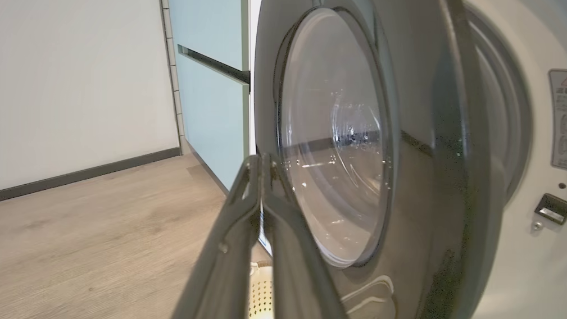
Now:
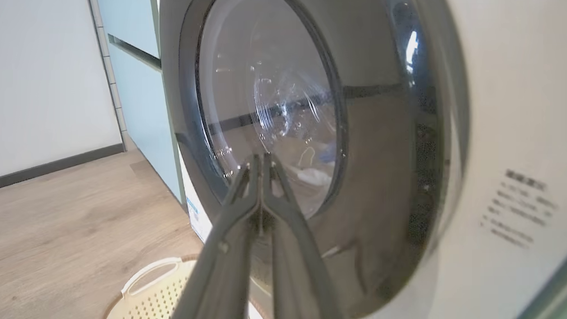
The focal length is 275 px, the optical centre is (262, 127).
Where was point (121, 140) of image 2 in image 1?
[178, 144]
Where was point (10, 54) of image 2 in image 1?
[86, 59]
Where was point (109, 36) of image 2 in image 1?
[179, 46]
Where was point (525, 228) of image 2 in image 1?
out of view
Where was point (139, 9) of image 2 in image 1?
[220, 24]
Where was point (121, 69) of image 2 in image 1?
[186, 78]
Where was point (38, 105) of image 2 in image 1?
[106, 107]
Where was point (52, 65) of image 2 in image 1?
[121, 71]
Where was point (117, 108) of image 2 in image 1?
[174, 114]
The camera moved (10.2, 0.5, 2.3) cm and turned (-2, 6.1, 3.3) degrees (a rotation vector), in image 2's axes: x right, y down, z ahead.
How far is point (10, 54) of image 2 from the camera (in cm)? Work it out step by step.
Match in image 1: (86, 59)
Lens distortion: too large to triangulate
Depth ≈ 104.9 cm
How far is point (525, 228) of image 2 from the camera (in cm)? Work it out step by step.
Match in image 1: out of view, so can't triangulate
Depth ≈ 15.2 cm
